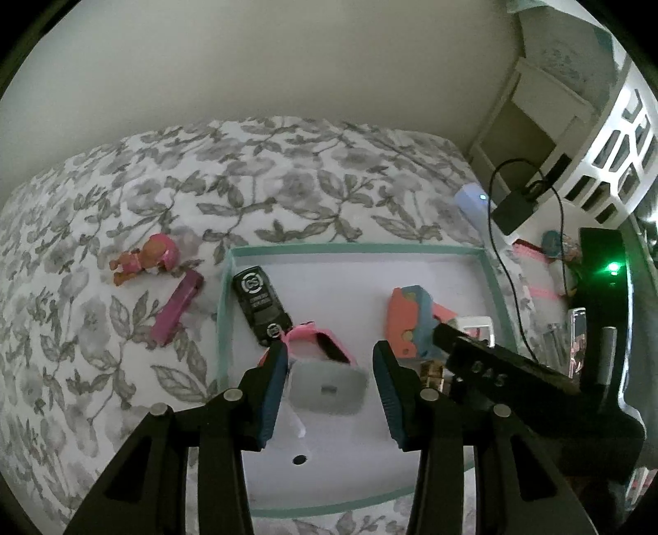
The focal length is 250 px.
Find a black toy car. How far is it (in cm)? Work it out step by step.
Pixel: (259, 301)
Edges: (244, 314), (277, 296)
Span in the image = sqrt((277 - 244)**2 + (314 - 296)**2) = 38 px
Actual span ~ 3.1 cm
Depth = focal length * actual span / span in the image = 250 * 3.1 / 38 = 20.4 cm
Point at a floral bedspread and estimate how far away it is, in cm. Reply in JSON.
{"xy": [350, 175], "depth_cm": 30.4}
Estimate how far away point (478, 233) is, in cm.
31.8
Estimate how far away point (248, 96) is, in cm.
35.0
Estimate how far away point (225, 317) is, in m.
0.195
